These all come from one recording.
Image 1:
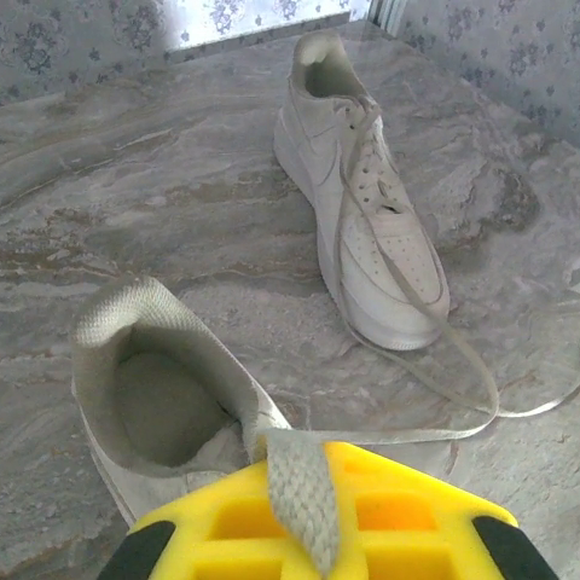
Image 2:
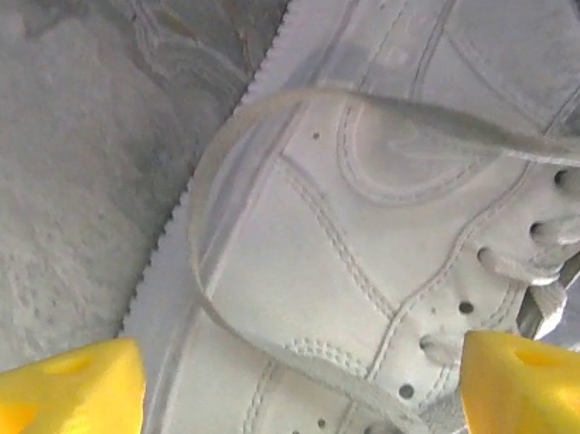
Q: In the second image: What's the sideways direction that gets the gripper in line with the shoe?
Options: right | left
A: right
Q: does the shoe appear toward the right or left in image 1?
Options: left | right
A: right
